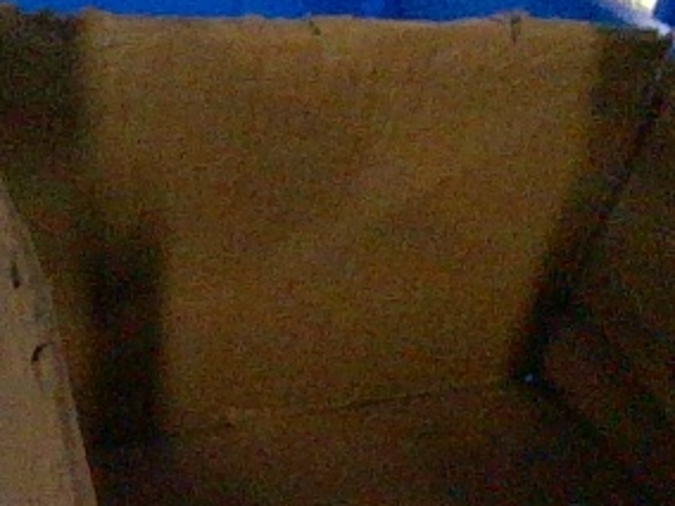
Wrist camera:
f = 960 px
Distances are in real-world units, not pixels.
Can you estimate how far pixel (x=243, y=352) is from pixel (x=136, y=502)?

approx. 82 millimeters

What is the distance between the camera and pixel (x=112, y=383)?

approx. 401 millimeters

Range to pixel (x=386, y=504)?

approx. 431 millimeters

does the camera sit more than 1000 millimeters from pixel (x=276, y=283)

no

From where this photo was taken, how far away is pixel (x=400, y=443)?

approx. 463 millimeters

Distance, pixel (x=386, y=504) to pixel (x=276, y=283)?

approx. 114 millimeters

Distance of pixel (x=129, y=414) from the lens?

approx. 415 millimeters

